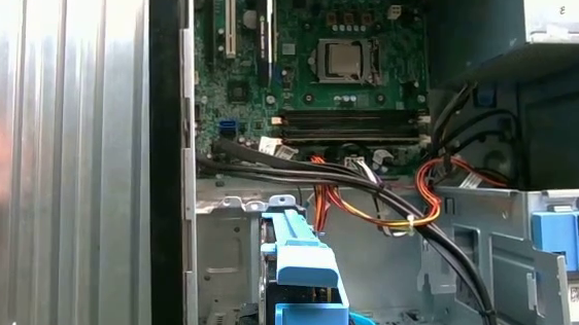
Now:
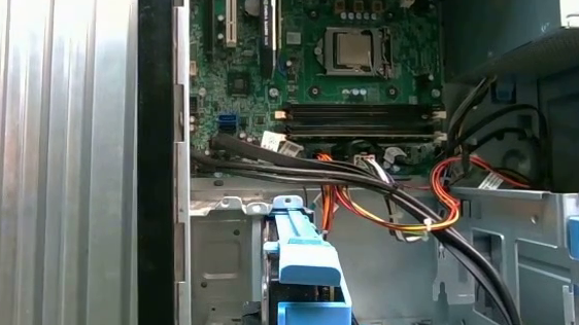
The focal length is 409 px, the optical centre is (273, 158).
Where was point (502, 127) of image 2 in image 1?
[483, 129]
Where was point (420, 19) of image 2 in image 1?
[407, 30]
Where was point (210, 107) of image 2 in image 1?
[211, 114]
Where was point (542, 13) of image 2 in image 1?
[510, 29]
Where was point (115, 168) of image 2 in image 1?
[124, 170]
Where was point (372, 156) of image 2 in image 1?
[361, 158]
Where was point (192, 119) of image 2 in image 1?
[195, 126]
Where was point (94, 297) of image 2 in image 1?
[105, 290]
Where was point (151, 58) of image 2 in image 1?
[161, 74]
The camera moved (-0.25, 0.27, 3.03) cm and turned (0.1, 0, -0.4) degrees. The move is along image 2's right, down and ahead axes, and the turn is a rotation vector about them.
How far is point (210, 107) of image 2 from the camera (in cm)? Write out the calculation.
Match in image 1: (211, 114)
Lens distortion: small
With the camera's turn undone = (211, 114) rotated by (-0.1, 0, 0.4) degrees = (211, 114)
Disparity in y = 114 - 107 = 7 px, too small to triangulate
Estimated depth ≈ 37.4 cm
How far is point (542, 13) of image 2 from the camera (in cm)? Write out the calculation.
Match in image 1: (510, 29)
Lens distortion: small
With the camera's turn undone = (510, 29) rotated by (-0.1, 0, 0.4) degrees = (511, 31)
Disparity in x = 511 - 542 = -31 px
Pixels from centre = 511 - 273 = 238 px
Depth = (focal length × move right - pixels from centre × move ahead) / disparity = (409 × (-0.25) - 238 × 3.03) / (-31) = (-102.25 - 721.14) / (-31) = -823.39 / (-31) = 26.6 cm
